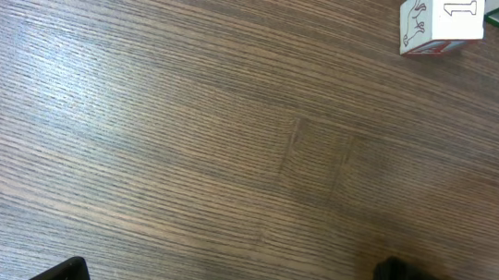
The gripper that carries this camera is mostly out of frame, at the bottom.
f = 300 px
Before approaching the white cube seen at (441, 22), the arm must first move 4.3in to the right and 2.8in up.
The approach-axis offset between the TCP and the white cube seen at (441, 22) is 4.2in.
